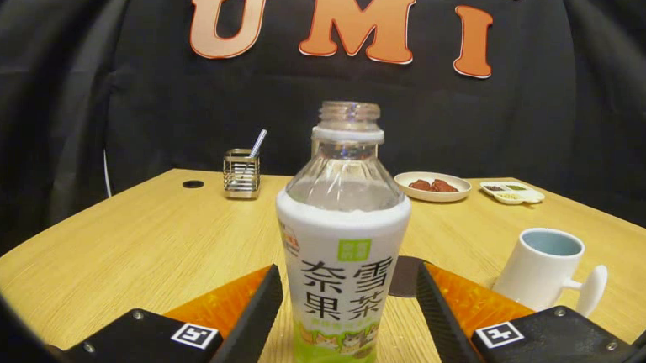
Camera-to-wooden table at (143, 245) range, in meters?
0.340
Quick one: the dark round coaster at (405, 276) or the white cup at (544, 267), which is farther out from the camera?
dark round coaster
i need the depth for the straw at (259, 142)
Report lengths in meters.
0.568
The point at (459, 233): more than 0.57 m from the lens or not?
no
Please tell me the depth of the point at (491, 4) as seen from the camera. Report lengths in meters.
0.634
Checking: how far is the point at (377, 92) from my camera right now, in meters?
0.705
Give me the range from the camera to the point at (240, 23). Report lengths in meters.
0.646
